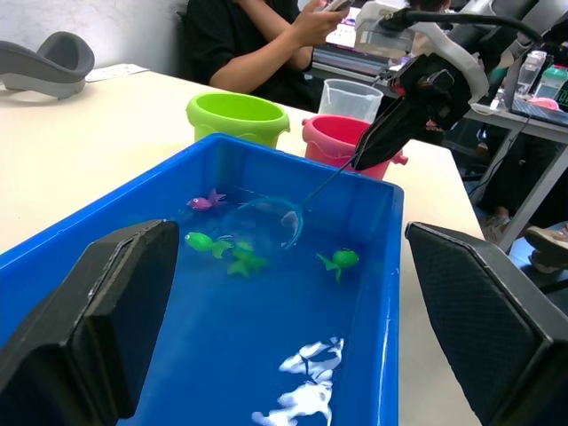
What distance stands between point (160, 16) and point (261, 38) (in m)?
0.260

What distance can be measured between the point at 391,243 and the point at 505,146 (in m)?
1.771

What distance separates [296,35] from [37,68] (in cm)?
52.9

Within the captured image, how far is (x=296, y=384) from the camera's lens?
17.5 centimetres

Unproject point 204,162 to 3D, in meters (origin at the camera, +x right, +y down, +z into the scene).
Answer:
(-0.070, -0.043, 0.303)

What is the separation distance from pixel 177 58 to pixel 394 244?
95.5 centimetres

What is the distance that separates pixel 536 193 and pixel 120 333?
1439 millimetres

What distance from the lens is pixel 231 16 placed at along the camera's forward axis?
87.8 centimetres

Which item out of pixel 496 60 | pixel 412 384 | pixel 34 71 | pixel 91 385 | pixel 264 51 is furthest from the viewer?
pixel 264 51

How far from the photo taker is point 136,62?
81.5cm

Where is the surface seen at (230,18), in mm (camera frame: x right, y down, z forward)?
(-138, -491, 877)

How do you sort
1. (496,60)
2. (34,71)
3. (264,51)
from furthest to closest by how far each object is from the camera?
(264,51), (34,71), (496,60)

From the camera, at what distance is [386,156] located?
269 millimetres

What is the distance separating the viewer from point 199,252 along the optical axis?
26.2 centimetres

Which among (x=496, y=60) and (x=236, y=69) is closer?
(x=496, y=60)

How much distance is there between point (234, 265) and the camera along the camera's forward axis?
25.4cm

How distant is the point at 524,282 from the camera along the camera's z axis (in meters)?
0.062

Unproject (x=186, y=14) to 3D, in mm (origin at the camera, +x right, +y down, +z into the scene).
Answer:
(-251, -505, 886)

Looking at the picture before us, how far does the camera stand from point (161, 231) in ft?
0.267

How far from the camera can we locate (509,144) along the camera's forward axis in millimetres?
1589

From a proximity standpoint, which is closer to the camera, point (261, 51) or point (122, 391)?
point (122, 391)

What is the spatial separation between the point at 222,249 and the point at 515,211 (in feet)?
6.129

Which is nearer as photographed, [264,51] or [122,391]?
[122,391]
